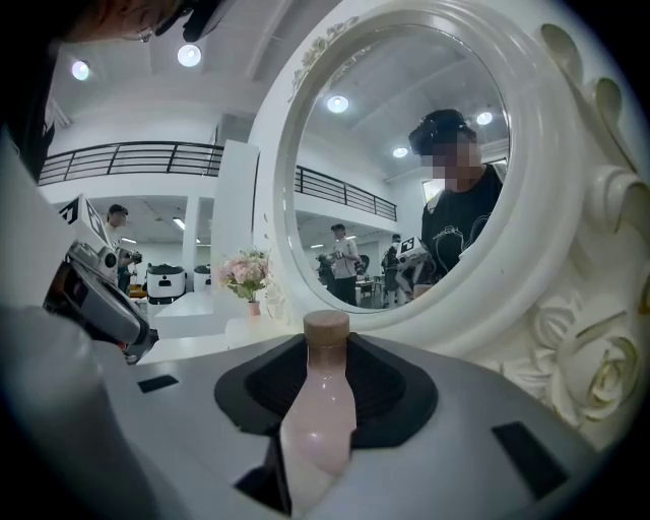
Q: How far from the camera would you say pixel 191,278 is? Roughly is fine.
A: I'd say 198cm.
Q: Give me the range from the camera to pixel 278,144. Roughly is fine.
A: The depth is 37cm.
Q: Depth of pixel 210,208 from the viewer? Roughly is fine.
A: About 246cm from the camera.
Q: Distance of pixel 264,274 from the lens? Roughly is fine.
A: About 47cm.
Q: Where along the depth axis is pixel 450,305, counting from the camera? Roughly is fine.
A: 8cm or so.
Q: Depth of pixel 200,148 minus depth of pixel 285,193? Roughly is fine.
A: Around 190cm deeper.
